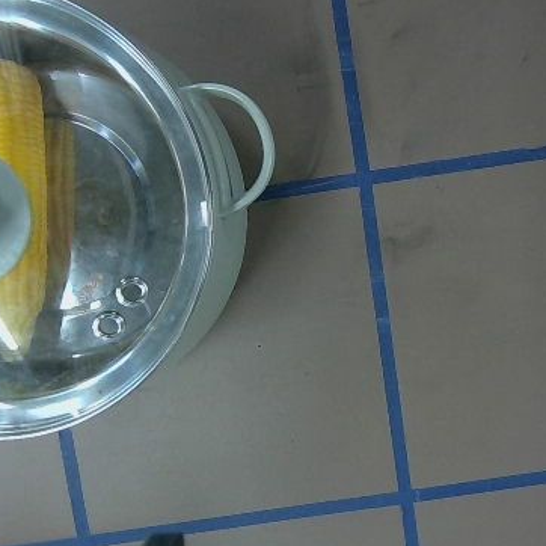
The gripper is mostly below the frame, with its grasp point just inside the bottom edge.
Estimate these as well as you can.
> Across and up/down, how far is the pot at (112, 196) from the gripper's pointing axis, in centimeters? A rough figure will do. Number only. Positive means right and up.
[-15, 9]
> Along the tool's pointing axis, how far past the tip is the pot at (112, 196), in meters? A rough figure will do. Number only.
0.27
